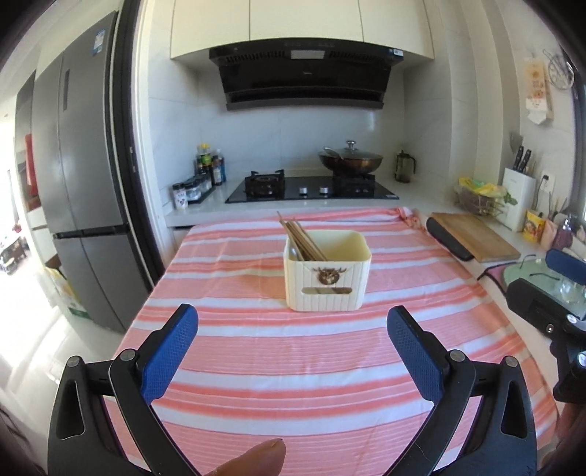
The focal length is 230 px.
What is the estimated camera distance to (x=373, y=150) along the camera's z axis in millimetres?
1247

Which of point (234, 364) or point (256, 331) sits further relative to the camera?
point (256, 331)

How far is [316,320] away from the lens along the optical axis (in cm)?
42.2

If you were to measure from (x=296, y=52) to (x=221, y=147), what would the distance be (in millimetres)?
715

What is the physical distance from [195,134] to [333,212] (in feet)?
2.988

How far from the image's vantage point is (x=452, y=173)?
0.821 m

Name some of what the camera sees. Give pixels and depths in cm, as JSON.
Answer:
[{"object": "utensil holder", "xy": [326, 274], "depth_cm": 39.2}, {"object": "desk", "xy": [329, 402], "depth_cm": 26.9}]

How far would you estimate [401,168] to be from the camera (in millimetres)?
1180

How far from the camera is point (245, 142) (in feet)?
4.047

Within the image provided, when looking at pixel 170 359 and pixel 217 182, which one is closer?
pixel 170 359

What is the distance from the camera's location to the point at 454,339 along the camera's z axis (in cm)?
33.0

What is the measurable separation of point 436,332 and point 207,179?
1123 mm

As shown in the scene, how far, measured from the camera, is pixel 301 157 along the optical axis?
1.282 meters

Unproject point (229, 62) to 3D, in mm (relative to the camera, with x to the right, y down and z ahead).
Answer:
(-292, -853, 789)

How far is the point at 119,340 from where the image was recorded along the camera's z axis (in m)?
1.104

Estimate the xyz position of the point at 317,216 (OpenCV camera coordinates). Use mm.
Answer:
(95, -92, 801)

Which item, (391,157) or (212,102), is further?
(391,157)

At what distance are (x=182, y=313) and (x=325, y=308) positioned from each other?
0.375m
